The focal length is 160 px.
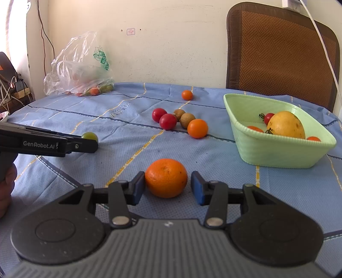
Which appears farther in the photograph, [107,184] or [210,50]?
[210,50]

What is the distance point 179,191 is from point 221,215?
0.227ft

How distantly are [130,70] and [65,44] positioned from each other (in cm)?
43.2

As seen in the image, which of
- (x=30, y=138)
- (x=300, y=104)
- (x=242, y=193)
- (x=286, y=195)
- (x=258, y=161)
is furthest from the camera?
(x=300, y=104)

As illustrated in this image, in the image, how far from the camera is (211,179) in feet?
0.552

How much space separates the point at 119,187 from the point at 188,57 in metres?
0.455

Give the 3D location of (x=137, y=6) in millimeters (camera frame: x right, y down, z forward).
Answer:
(-98, -436, 396)

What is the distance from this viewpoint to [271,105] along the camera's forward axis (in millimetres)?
273

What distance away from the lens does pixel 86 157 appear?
0.671ft

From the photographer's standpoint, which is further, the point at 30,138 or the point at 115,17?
the point at 115,17

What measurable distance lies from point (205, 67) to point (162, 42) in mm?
162

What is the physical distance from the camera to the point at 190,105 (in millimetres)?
380

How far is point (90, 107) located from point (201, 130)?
12.03 inches

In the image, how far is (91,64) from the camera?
478mm

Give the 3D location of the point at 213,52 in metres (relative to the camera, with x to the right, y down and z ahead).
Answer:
(0.135, -0.246, 0.403)

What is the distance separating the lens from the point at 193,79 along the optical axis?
1.548 ft

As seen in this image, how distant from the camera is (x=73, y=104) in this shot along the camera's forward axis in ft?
1.391

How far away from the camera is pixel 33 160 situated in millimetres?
196

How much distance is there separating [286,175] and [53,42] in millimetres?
1058

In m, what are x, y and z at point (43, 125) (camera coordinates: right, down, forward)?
(-0.295, -0.027, 0.296)

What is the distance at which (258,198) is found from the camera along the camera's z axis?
7.4 cm

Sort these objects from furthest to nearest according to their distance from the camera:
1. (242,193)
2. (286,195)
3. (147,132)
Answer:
(147,132)
(286,195)
(242,193)

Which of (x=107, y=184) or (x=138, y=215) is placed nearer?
(x=138, y=215)
